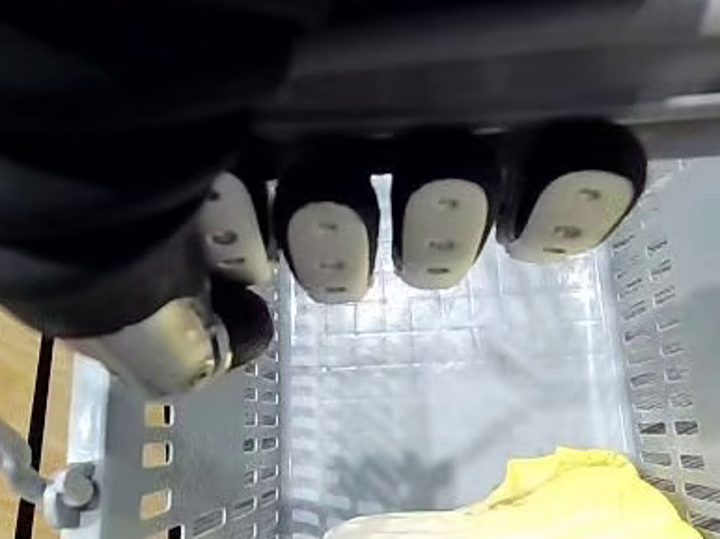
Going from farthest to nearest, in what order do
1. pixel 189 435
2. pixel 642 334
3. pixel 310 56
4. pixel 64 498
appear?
1. pixel 642 334
2. pixel 189 435
3. pixel 64 498
4. pixel 310 56

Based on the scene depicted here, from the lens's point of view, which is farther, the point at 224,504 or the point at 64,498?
the point at 224,504

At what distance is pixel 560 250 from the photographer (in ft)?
0.32

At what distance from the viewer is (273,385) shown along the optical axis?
0.34m

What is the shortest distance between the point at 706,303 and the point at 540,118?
0.22 metres

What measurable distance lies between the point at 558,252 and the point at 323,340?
10.90 inches

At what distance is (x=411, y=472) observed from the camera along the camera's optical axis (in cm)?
33.6

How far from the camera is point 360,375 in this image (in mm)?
356

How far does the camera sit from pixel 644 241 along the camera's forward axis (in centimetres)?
30.6

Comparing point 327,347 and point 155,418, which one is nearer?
point 155,418

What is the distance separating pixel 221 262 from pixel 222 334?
0.042ft

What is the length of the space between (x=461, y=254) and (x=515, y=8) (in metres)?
0.04

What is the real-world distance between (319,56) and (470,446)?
30.5cm

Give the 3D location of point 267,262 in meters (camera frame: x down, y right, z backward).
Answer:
(-0.001, -0.016, -0.095)

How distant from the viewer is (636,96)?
3.02 inches

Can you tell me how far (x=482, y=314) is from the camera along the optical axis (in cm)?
35.9

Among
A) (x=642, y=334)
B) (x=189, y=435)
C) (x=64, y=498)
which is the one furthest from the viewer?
(x=642, y=334)

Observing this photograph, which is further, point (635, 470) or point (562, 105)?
point (635, 470)

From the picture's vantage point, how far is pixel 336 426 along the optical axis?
1.141 ft

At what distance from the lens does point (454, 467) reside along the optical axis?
334 mm

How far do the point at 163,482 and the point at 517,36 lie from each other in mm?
196

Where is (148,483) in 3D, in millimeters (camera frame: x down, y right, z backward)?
(77, -76, -192)

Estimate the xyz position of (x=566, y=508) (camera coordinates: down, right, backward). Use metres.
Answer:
(0.118, 0.102, -0.280)
